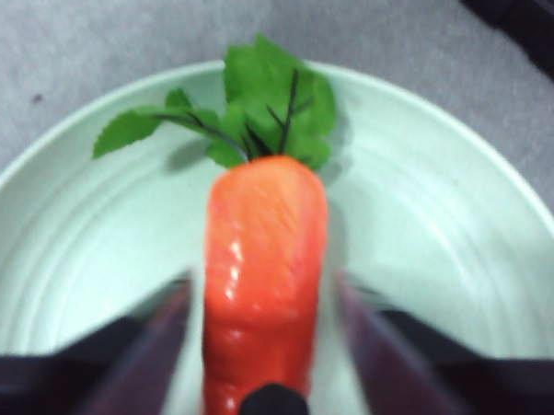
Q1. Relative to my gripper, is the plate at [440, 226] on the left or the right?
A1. right

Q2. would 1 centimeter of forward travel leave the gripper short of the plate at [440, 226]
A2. Yes.

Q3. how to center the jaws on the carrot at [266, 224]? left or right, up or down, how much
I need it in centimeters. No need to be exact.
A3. left 0 and up 2

